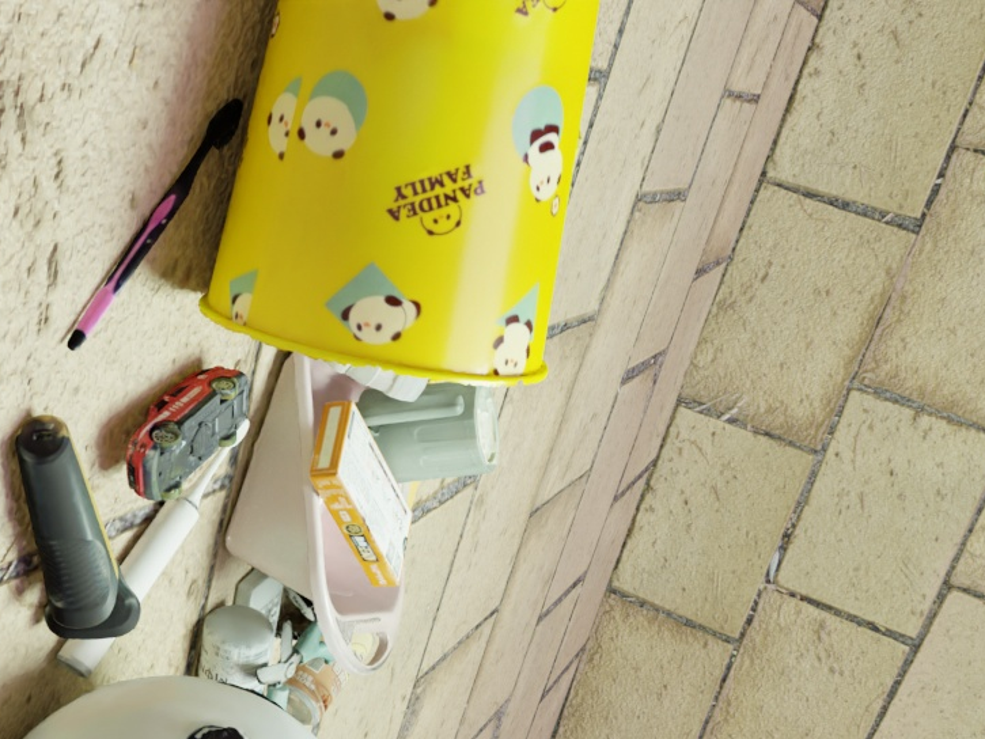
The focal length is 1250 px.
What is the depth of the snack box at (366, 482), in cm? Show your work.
Opposite edges: (319, 422), (401, 578)
True size ≈ 14.1 cm
Apparent size = √((401 - 319)² + (578 - 422)²) = 176 px
Depth = focal length · true size / apparent size = 1250 · 14.1 / 176 = 100.1 cm
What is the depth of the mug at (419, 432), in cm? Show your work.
Opposite edges: (358, 409), (498, 410)
True size ≈ 11.5 cm
Apparent size = √((498 - 358)² + (410 - 409)²) = 140 px
Depth = focal length · true size / apparent size = 1250 · 11.5 / 140 = 102.7 cm
